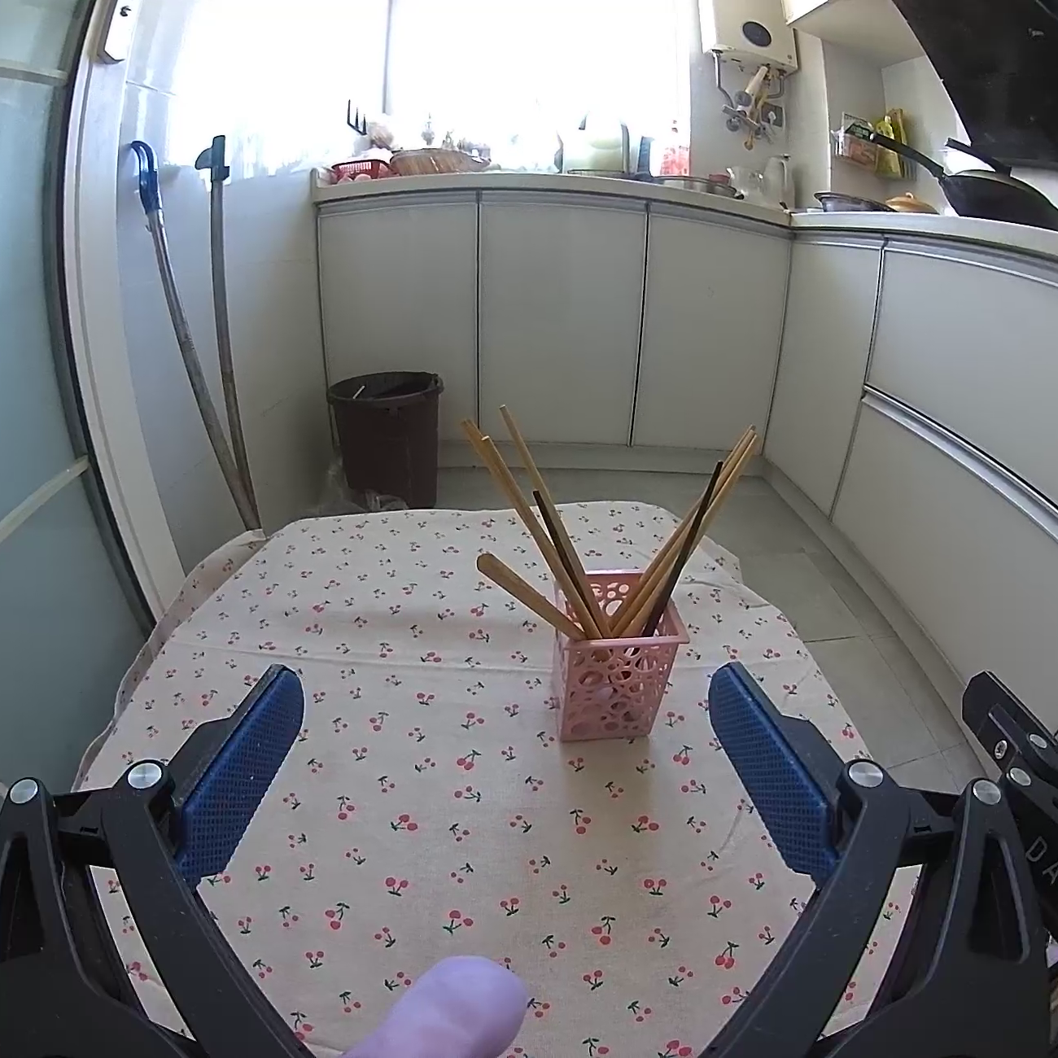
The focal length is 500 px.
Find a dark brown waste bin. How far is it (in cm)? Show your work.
Position in the image: (387, 436)
Edges: (337, 436), (437, 440)
Span in the image = √((437 − 337)² + (440 − 436)²) = 100 px
Actual span ≈ 22.1 cm
Depth = focal length × actual span / span in the image = 500 × 22.1 / 100 = 110.5 cm
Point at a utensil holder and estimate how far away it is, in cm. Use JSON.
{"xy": [619, 680], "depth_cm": 30.6}
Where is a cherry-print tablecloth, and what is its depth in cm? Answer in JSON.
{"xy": [395, 766], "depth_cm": 31.6}
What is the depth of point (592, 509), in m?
0.626
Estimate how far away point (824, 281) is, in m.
0.903
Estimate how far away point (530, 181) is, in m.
0.962
